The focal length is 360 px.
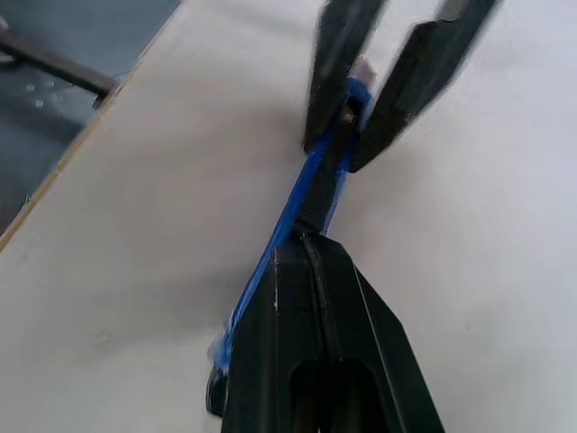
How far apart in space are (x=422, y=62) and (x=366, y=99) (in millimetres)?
33

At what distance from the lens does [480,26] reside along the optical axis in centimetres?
8.8

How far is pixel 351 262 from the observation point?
0.241 feet

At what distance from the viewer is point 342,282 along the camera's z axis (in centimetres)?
6.8

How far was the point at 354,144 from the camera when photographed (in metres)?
0.114

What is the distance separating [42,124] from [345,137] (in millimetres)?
953

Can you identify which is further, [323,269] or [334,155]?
[334,155]

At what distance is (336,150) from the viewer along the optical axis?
0.112 meters

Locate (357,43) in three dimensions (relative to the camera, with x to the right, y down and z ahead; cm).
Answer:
(2.0, -4.6, 9.5)

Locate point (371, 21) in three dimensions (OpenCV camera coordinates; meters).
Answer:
(0.024, -0.052, 0.094)

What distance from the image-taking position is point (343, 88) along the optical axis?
0.103m

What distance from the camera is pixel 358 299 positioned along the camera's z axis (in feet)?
0.214

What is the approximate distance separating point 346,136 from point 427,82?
0.029 meters

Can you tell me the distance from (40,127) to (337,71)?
0.956m

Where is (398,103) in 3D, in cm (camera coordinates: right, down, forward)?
(3.2, -3.1, 9.7)

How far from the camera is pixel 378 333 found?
0.061 metres

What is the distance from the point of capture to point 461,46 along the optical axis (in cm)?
8.9

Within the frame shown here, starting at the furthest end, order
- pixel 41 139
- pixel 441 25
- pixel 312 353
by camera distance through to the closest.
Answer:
pixel 41 139 → pixel 441 25 → pixel 312 353

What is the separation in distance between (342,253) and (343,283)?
0.39 inches

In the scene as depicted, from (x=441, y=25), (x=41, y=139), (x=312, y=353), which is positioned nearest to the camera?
(x=312, y=353)

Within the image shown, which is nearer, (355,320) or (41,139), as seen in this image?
(355,320)

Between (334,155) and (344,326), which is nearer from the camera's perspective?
(344,326)

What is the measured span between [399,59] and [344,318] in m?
0.070
